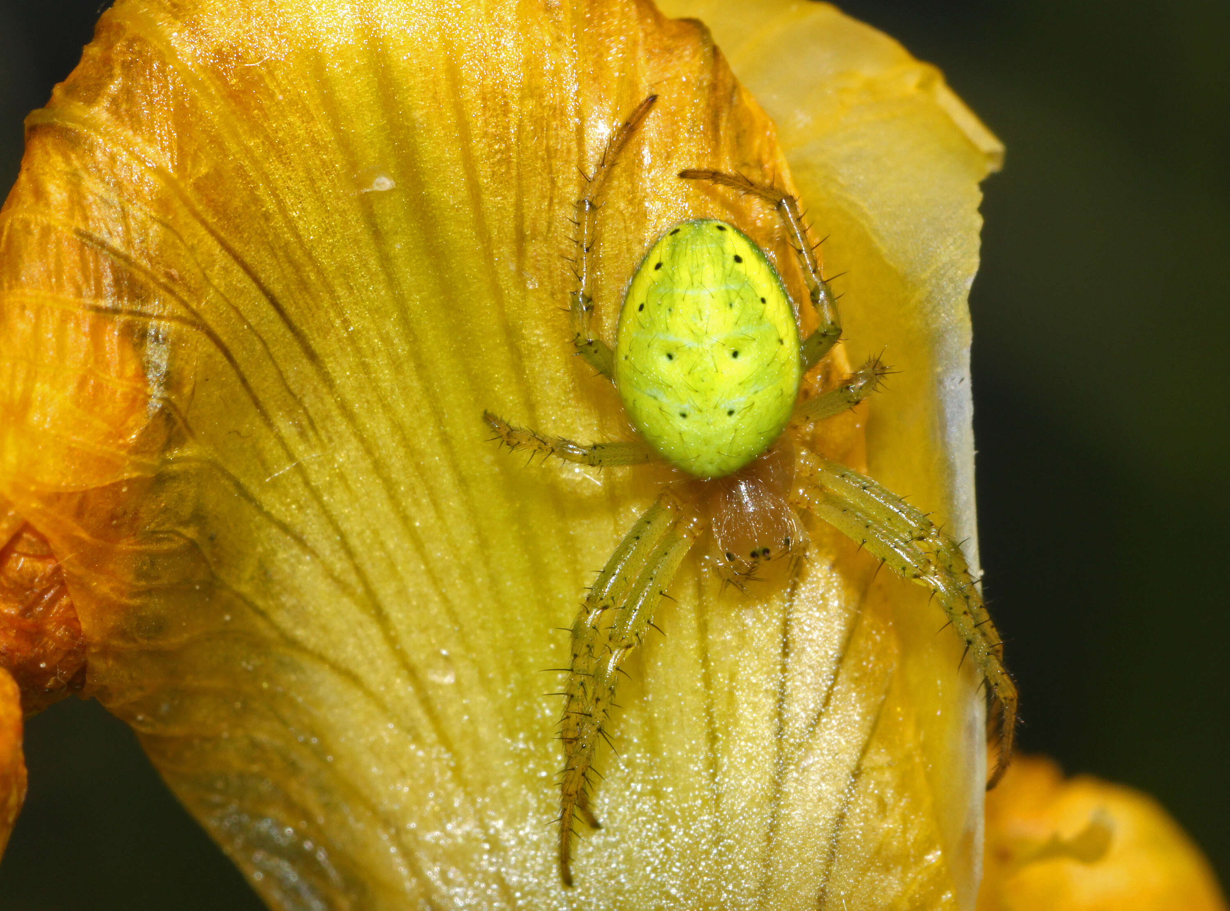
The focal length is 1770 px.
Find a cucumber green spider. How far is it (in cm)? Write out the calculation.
Location: (730, 453)
Edge pixels: (570, 883), (650, 102)
Apparent size = sqrt((650 - 570)^2 + (883 - 102)^2) = 785 px
Real size ≈ 1.6 cm
Depth = focal length * real size / apparent size = 1770 * 1.6 / 785 = 3.6 cm
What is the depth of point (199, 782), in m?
0.032
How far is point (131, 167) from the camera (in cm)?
3.2
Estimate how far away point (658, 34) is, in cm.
3.3
